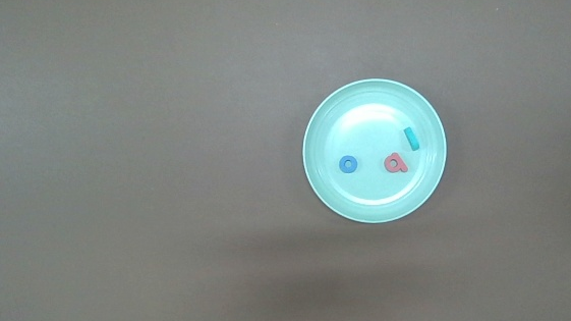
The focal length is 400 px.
| the round pale mint-green plate at pixel (x=372, y=119) width | 8 inches |
| camera-to-round pale mint-green plate at pixel (x=372, y=119) distance | 22 inches |
